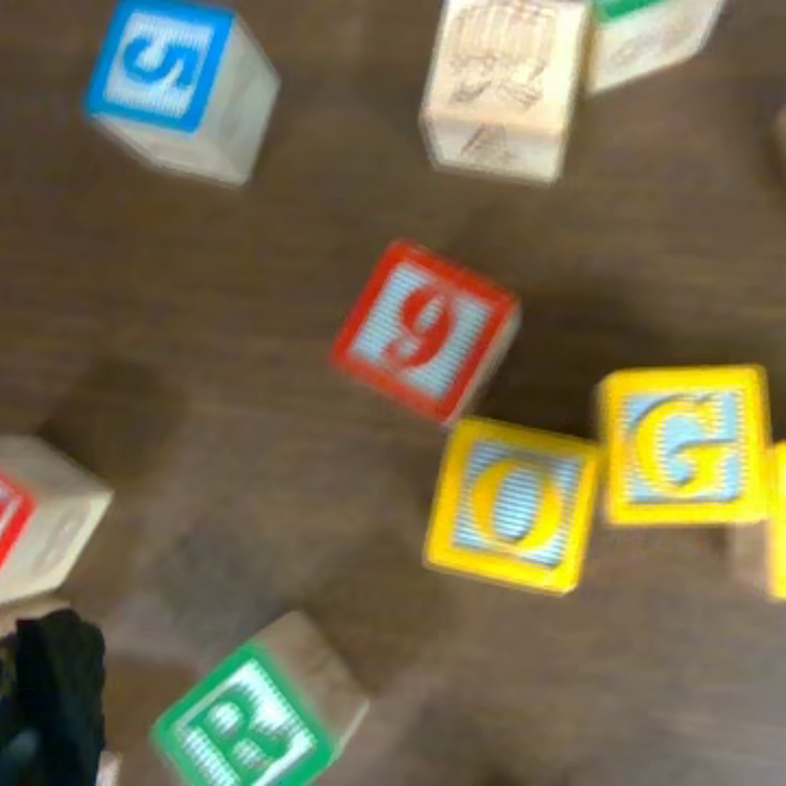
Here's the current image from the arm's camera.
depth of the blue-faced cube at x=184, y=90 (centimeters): 16.2
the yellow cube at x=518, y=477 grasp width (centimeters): 3.2
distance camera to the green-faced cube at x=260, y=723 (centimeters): 14.7
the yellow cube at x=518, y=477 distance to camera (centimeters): 14.4
